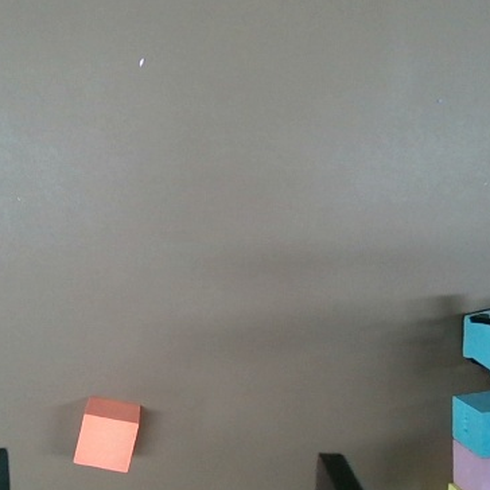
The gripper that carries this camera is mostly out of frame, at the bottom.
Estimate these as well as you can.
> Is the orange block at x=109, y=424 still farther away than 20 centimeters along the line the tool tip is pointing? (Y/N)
Y.
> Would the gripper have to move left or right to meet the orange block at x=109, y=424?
Left.
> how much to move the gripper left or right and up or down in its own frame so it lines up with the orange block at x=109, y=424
8.8 centimeters to the left, 13.2 centimeters down.
